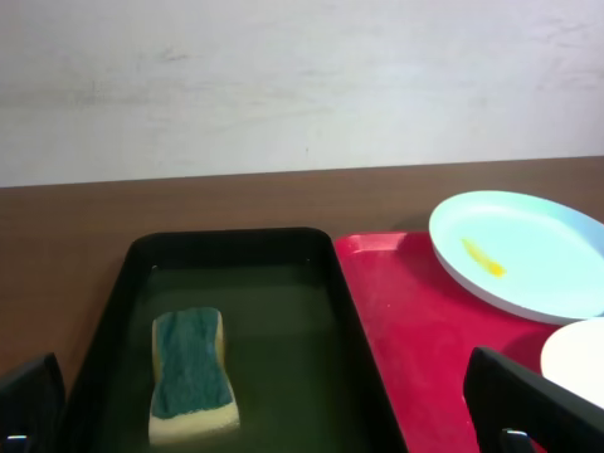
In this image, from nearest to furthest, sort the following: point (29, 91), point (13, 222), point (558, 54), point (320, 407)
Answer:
1. point (320, 407)
2. point (13, 222)
3. point (29, 91)
4. point (558, 54)

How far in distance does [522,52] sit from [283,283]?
1.677ft

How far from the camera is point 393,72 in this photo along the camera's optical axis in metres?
0.595

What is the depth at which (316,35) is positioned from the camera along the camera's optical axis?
0.551 m

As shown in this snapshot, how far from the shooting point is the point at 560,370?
0.291 m

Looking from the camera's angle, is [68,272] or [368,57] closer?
[68,272]

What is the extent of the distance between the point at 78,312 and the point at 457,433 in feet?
1.007

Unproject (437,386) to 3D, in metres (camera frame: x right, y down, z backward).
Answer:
(0.095, 0.113, -0.295)

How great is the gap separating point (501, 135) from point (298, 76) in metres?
0.344

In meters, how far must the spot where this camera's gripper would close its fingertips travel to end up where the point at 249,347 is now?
0.229

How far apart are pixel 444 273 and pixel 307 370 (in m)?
0.186

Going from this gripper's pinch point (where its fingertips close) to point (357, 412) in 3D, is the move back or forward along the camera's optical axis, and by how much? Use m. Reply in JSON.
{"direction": "forward", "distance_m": 0.176}

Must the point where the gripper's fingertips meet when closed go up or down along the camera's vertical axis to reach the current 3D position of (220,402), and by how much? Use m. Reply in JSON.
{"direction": "down", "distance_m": 0.072}

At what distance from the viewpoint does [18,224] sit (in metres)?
0.467

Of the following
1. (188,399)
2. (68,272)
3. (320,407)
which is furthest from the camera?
(68,272)

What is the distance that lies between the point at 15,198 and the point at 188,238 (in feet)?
1.070

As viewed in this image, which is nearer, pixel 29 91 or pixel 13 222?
pixel 13 222

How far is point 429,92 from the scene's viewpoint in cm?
62.0

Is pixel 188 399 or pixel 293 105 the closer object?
pixel 188 399

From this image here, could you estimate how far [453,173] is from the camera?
648mm

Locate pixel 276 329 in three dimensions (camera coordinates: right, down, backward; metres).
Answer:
(-0.022, 0.084, -0.332)

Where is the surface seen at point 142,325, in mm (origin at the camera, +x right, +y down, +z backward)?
(-132, 82, -327)

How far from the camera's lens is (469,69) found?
615mm

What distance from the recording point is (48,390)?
3.33 inches

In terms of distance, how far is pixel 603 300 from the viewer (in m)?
0.378

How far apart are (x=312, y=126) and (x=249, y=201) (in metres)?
0.159

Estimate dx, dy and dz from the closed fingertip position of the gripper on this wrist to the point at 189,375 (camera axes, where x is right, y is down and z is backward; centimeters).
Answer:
(-6.3, 6.1, -16.0)
